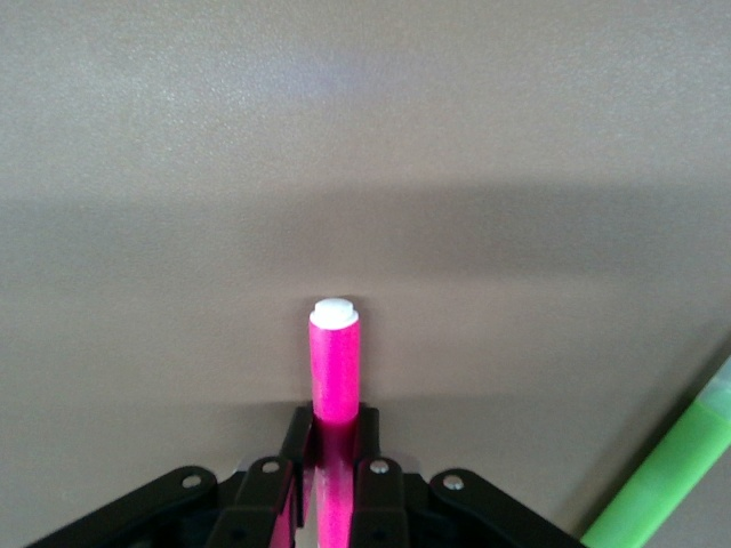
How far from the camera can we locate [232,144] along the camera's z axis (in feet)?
0.447

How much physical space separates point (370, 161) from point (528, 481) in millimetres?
131

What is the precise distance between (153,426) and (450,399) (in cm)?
10.9

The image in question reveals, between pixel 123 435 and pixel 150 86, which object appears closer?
pixel 150 86

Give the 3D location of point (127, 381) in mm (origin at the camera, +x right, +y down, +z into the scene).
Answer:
(-87, 38, 158)

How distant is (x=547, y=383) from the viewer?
0.155 m

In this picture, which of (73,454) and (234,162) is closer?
(234,162)

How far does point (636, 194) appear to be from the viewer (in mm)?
138

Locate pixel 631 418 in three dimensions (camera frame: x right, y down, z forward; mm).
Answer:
(95, 52, 158)

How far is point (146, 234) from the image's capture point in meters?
0.144

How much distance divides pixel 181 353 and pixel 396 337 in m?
0.076

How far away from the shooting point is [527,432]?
0.526 ft

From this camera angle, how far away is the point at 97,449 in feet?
0.542

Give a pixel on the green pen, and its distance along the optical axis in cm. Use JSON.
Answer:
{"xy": [668, 481], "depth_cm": 15.4}

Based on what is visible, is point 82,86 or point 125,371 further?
point 125,371

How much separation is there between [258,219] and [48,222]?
0.228 feet

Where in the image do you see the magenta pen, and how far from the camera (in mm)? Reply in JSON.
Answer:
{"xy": [335, 365], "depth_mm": 136}

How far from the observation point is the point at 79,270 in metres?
0.147

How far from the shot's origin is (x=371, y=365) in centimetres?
15.4
